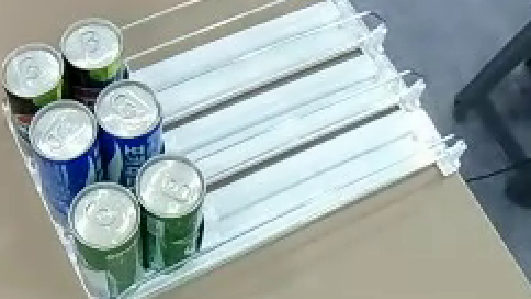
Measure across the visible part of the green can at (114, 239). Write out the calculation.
Real span ≈ 4.8 cm
Endpoints: (74, 242), (140, 238)
Apparent span = sqrt((140 - 74)^2 + (242 - 238)^2) = 66 px
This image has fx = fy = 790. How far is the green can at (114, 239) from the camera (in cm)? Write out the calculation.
Distance from the camera = focal length * real span / apparent span = 790 * 4.8 / 66 = 57.5 cm
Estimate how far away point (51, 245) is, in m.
0.676
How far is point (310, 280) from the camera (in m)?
0.710
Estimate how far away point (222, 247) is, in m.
0.701
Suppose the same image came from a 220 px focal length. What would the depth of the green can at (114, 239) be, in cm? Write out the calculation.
Distance from the camera = focal length * real span / apparent span = 220 * 4.8 / 66 = 16.0 cm
